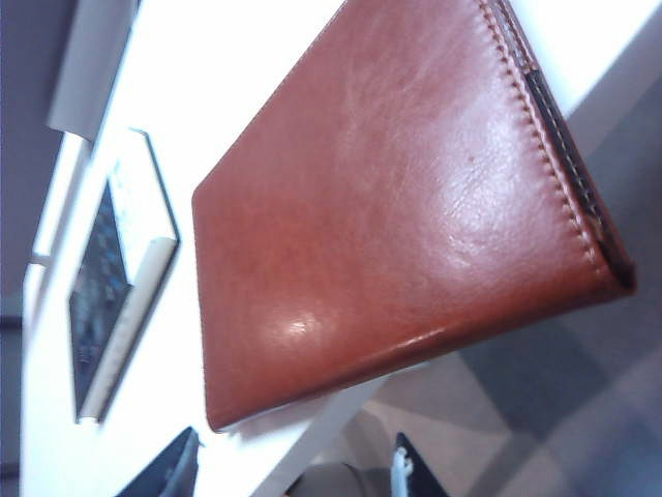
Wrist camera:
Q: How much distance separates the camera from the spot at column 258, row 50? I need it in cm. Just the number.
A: 30.5
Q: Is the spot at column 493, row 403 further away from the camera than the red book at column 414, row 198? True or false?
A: true
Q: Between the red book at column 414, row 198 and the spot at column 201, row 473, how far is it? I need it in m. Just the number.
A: 0.239
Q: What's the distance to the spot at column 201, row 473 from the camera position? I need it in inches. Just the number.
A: 11.6
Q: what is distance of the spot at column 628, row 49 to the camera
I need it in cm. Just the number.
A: 13.1
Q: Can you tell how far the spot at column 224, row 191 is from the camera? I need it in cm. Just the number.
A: 26.8
